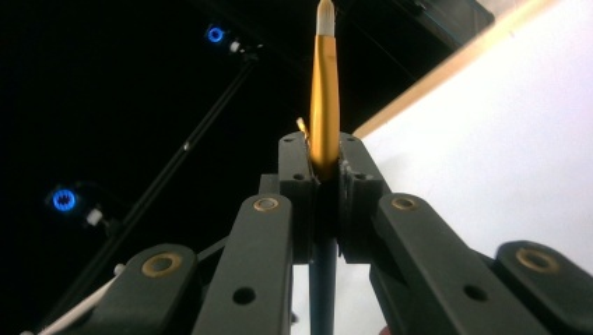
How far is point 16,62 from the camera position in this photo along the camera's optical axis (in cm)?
102.6

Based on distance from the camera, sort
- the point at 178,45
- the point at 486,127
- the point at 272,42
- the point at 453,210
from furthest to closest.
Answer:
the point at 272,42 > the point at 178,45 > the point at 486,127 > the point at 453,210

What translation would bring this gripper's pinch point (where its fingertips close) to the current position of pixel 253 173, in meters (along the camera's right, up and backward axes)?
(-0.186, -0.021, -1.164)

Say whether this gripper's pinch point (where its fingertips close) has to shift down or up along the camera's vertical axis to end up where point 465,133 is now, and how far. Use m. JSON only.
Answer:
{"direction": "up", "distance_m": 0.039}

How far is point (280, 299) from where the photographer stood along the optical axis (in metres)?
0.05

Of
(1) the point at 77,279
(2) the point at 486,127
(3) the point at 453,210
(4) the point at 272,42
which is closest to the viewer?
(3) the point at 453,210

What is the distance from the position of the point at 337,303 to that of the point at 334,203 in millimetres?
250

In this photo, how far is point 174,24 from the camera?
1234 mm

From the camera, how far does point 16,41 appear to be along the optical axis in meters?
1.03

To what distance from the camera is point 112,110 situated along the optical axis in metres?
1.11

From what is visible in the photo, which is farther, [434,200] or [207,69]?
[207,69]

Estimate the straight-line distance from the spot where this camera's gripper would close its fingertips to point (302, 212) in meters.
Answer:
0.03

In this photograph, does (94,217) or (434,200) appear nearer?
(434,200)

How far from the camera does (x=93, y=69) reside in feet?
3.63

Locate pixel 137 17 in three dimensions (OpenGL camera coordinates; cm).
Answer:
(-62.3, 59.1, -118.7)

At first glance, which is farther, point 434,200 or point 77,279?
point 77,279

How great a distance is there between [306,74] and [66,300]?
122.7 centimetres

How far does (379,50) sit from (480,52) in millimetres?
1024

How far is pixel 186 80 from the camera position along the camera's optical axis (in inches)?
48.18

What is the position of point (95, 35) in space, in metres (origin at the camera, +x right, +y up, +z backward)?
(-0.747, 0.492, -1.124)

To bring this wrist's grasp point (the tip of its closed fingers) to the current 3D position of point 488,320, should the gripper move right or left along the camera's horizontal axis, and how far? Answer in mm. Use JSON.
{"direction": "right", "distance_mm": 19}

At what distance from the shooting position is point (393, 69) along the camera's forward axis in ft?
4.45

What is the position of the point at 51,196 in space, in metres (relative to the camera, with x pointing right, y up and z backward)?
(-0.827, -0.097, -1.018)

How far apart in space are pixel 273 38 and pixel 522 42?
1.19 m

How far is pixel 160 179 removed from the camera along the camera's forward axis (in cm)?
112.7

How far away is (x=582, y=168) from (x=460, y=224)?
0.262 ft

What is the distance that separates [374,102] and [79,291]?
1337 mm
